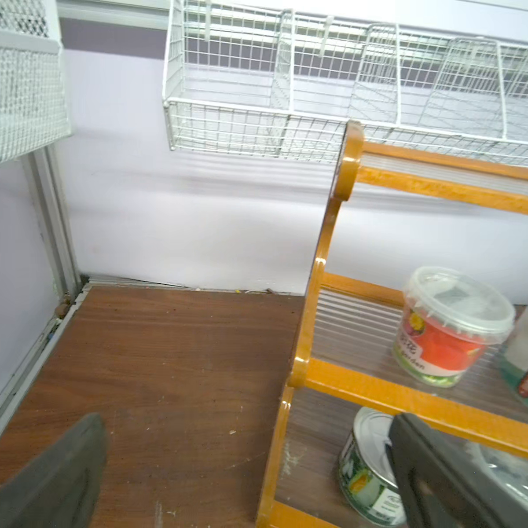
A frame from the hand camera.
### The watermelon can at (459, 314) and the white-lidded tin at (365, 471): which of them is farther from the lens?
The white-lidded tin.

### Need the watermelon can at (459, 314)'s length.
~0.083 metres.

